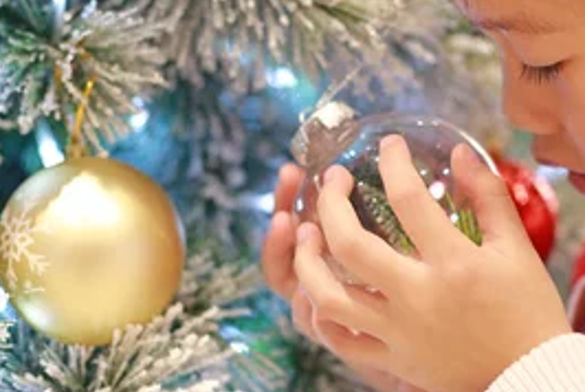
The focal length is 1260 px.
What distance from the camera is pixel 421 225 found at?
26.1 inches

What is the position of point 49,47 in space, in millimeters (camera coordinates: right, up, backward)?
(-142, 87, -740)

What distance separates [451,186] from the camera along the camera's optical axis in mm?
713

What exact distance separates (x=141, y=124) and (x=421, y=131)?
0.64 ft

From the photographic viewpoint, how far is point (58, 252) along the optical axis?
0.70m

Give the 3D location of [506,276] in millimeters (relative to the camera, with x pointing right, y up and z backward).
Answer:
(111, -41, -649)

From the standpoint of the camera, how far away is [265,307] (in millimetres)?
855

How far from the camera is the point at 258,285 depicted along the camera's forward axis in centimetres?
83

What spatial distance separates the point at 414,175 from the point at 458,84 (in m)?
0.23

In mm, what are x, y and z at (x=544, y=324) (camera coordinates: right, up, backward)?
(129, -66, -645)

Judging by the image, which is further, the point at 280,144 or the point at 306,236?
the point at 280,144

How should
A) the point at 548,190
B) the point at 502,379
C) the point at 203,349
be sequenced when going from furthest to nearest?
the point at 548,190 → the point at 203,349 → the point at 502,379

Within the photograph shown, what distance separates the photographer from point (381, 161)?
0.69m

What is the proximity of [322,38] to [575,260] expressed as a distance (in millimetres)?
333

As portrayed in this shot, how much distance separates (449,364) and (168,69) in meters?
0.29

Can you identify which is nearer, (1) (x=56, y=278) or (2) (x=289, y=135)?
(1) (x=56, y=278)

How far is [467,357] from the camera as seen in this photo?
0.65 metres

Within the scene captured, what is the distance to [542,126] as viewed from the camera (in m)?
0.72

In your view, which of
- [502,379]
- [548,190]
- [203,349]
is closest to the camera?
[502,379]

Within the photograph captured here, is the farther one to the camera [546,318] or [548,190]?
[548,190]

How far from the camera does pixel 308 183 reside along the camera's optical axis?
756 millimetres

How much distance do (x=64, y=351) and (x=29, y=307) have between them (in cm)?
4

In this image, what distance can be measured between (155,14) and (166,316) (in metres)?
0.19
